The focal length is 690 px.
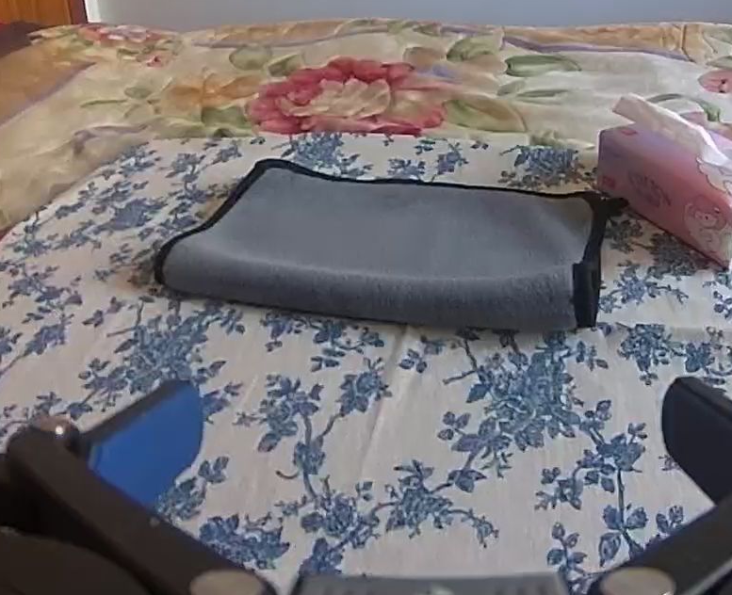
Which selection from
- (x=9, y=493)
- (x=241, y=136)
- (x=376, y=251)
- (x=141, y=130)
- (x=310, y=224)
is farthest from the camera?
(x=141, y=130)

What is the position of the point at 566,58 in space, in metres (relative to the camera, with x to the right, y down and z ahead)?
(0.275, -0.328, 0.894)

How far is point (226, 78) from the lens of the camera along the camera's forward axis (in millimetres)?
961

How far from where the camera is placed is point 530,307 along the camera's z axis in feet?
1.324

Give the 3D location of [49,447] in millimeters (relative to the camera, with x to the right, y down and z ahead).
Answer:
(-42, 21, 84)

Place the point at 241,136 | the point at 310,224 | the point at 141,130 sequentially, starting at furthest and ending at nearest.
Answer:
the point at 141,130, the point at 241,136, the point at 310,224

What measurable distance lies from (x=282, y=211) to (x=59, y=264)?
193 mm

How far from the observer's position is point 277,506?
330 mm

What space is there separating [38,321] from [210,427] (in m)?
0.187

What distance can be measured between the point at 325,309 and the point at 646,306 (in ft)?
0.693

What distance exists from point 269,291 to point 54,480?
0.387 m

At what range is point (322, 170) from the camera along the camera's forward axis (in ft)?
2.135

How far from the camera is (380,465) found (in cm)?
34.9

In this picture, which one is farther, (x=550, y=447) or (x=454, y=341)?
(x=454, y=341)

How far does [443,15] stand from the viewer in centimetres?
174.3

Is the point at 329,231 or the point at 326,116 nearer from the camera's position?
the point at 329,231

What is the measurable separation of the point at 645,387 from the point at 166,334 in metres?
0.302

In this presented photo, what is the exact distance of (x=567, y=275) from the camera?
1.304 ft

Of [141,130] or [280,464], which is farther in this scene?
[141,130]

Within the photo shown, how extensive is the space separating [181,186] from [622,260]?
0.403 metres

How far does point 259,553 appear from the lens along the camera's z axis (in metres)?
0.308

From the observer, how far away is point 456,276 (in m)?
0.464

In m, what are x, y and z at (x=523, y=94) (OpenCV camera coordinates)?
(0.197, -0.254, 0.836)
